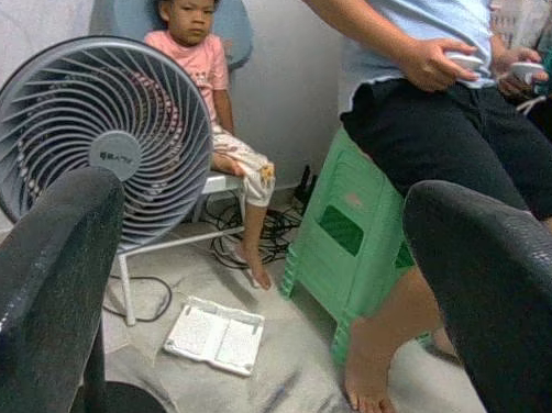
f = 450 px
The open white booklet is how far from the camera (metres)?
The range from the camera to the open white booklet is 1.138 m.
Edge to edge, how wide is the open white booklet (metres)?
The width of the open white booklet is 0.224 m.
